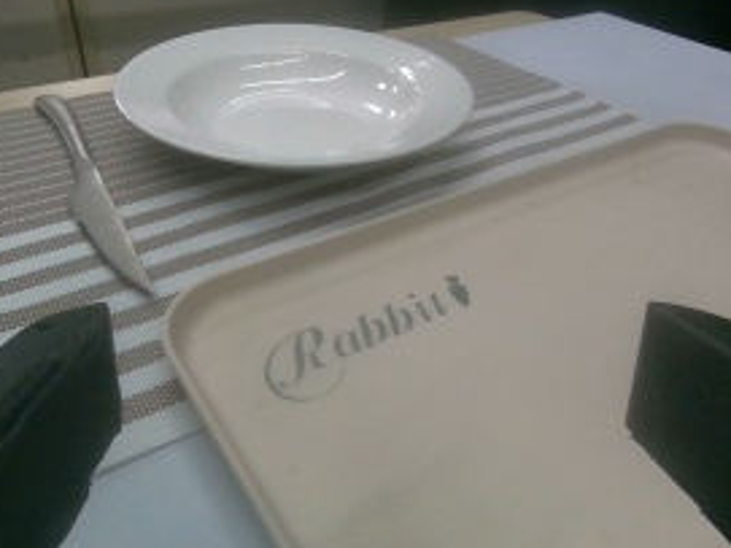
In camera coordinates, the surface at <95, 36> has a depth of 1.330 meters.
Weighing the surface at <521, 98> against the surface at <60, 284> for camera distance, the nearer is the surface at <60, 284>.
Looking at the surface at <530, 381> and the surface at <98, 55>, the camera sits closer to the surface at <530, 381>.
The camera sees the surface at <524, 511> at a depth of 0.182 meters.
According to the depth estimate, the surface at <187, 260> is 0.263 meters from the camera.
